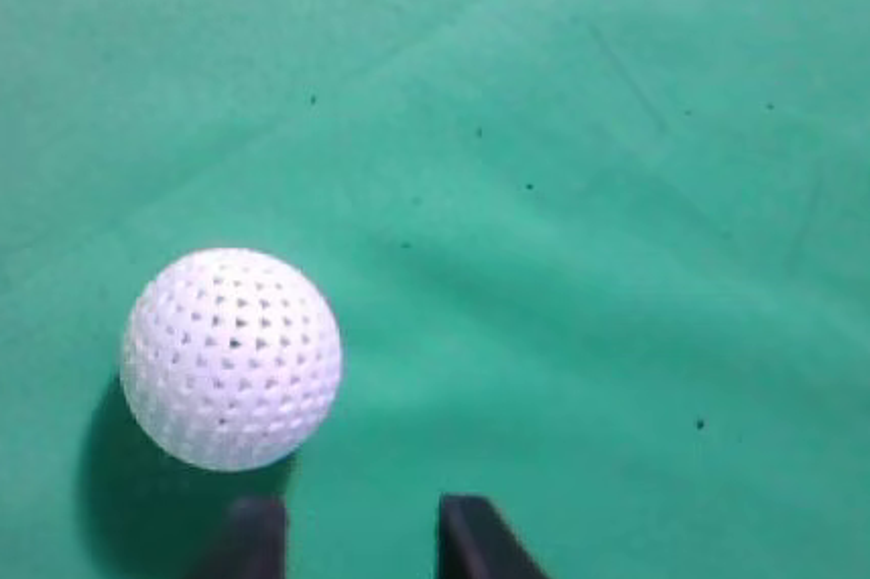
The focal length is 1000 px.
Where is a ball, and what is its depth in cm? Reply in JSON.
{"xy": [232, 358], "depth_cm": 16.6}
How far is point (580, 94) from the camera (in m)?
0.223
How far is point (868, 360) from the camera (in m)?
0.228
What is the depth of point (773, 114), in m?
0.230
